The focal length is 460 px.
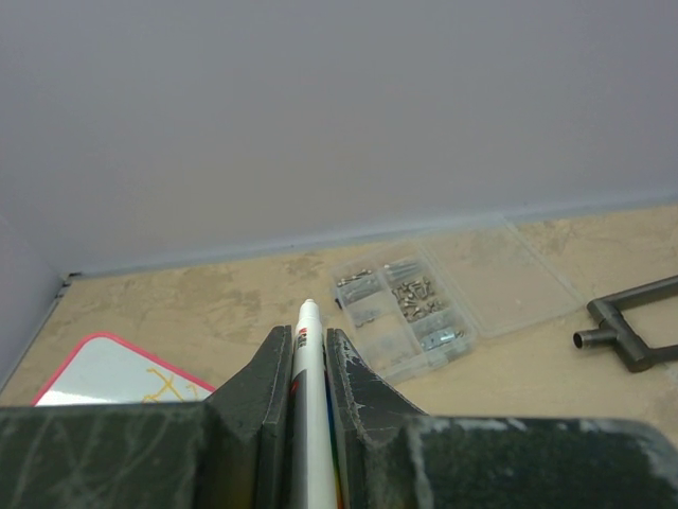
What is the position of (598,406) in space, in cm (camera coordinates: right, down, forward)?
(26.9, 15.8, 48.5)

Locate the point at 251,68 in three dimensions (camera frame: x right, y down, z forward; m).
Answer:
(-0.114, -0.241, 0.593)

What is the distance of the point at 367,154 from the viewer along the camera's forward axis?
26.36 inches

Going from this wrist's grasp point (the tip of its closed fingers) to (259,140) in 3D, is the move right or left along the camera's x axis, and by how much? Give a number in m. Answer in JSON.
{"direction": "left", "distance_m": 0.109}

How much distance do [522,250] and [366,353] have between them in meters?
0.268

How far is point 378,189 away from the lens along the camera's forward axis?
2.335 ft

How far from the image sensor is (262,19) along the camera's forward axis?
54.9 cm

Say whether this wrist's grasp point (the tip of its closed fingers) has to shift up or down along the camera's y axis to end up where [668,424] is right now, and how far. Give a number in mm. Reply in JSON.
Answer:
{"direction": "down", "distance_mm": 138}

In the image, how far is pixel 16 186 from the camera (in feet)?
2.559

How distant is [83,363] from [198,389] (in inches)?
5.04

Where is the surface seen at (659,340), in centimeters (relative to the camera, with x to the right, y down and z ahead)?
(35.2, 9.5, 51.6)

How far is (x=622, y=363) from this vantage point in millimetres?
511

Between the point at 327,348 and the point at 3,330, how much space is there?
36.85 inches

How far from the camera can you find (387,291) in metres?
0.659

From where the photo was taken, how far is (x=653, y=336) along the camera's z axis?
0.520m

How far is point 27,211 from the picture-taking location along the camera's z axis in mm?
821

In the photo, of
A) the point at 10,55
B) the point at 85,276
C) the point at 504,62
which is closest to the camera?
the point at 504,62

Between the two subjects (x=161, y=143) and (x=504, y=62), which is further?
(x=161, y=143)

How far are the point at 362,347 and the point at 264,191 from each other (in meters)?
0.302

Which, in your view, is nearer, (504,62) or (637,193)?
(504,62)

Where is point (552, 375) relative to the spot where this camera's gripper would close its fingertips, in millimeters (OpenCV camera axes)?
(246, 107, 373)

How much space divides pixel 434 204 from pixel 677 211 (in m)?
0.320

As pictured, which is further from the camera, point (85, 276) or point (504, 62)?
point (85, 276)

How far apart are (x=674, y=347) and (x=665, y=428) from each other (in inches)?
3.51

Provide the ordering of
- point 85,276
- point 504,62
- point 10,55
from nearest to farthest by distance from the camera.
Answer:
point 504,62 → point 10,55 → point 85,276

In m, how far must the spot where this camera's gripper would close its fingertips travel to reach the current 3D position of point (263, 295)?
0.597

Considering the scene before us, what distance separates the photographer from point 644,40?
0.532 metres
